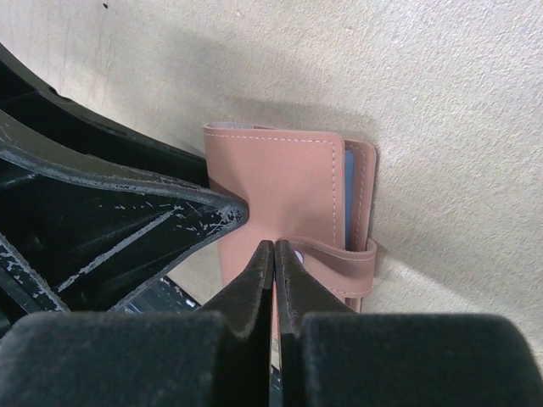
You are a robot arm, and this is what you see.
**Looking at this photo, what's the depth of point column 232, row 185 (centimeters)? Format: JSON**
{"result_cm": 16.6}

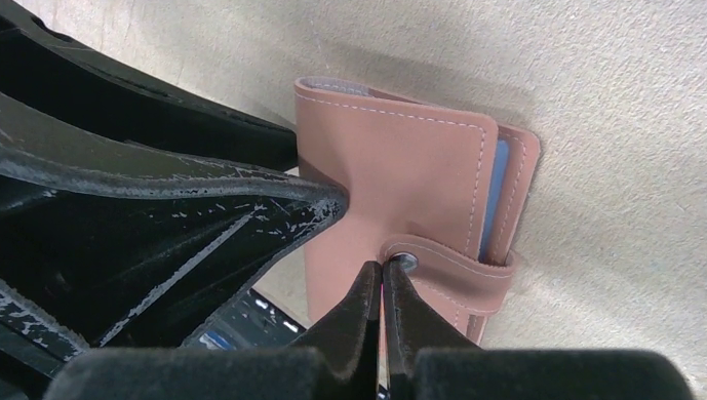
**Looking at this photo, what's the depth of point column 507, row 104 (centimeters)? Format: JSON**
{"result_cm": 12.8}

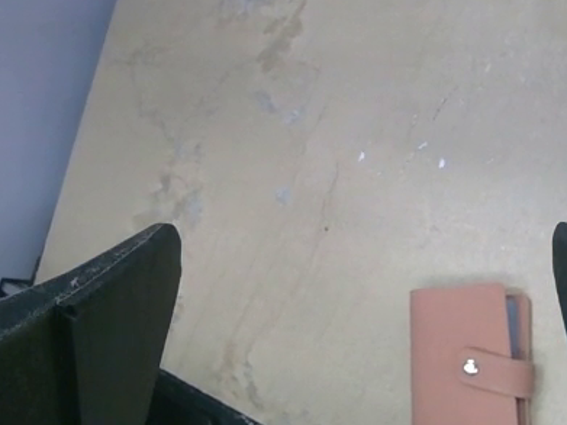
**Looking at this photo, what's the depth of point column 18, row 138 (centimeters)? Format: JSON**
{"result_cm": 77.3}

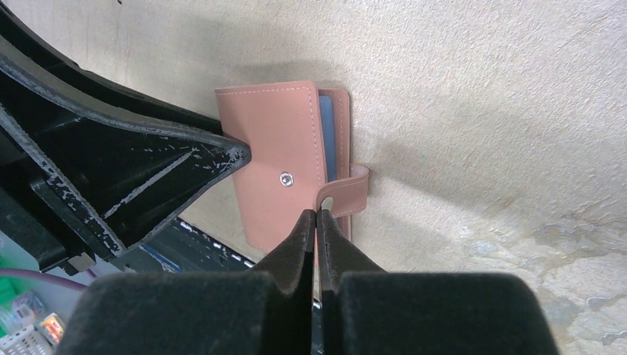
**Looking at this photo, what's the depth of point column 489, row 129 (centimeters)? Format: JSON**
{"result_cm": 14.0}

